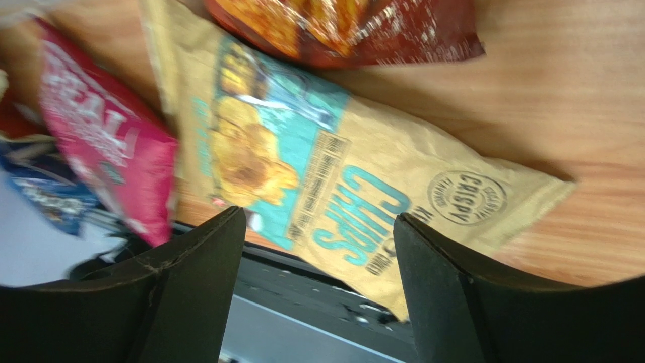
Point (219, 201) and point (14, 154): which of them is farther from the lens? point (14, 154)
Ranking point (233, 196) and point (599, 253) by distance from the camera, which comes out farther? point (233, 196)
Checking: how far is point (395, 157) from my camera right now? approximately 20.0cm
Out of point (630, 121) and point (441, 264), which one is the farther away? point (630, 121)
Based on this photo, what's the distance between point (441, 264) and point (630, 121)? approximately 14.7cm
